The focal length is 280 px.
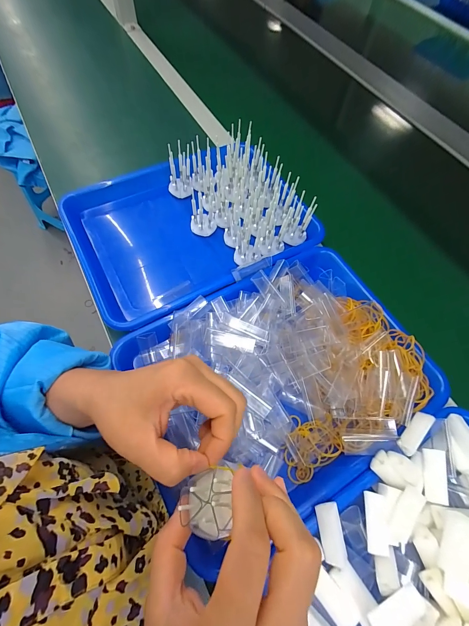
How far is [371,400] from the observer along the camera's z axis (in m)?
0.312

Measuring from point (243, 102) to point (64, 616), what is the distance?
1271 mm

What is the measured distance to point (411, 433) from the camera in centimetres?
28.0

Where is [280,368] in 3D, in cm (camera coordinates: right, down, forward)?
(5.2, 6.4, 31.7)

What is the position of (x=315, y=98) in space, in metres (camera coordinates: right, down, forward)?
(0.323, -0.857, 1.110)

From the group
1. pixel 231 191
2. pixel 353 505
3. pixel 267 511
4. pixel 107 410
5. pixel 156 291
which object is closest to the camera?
pixel 267 511

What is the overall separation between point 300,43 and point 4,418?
3.855 ft

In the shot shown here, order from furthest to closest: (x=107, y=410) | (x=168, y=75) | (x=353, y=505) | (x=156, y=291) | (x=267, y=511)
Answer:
(x=168, y=75)
(x=156, y=291)
(x=353, y=505)
(x=107, y=410)
(x=267, y=511)

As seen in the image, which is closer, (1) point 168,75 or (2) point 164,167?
(2) point 164,167

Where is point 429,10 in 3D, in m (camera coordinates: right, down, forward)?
(0.666, -1.032, 0.947)

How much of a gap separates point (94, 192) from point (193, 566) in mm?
467

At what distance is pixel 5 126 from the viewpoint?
3.150ft

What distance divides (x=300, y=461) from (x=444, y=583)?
0.450ft

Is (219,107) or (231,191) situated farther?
(219,107)

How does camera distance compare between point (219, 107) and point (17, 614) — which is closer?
point (17, 614)

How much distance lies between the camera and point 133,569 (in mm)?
201

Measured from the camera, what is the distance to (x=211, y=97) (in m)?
0.989

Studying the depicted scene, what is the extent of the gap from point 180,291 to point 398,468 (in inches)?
11.74

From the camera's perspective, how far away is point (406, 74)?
1256 mm

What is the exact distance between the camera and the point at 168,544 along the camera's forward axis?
0.164 meters

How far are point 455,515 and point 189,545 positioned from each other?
23.1cm

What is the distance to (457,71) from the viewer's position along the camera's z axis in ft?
3.512

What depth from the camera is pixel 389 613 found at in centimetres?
21.3
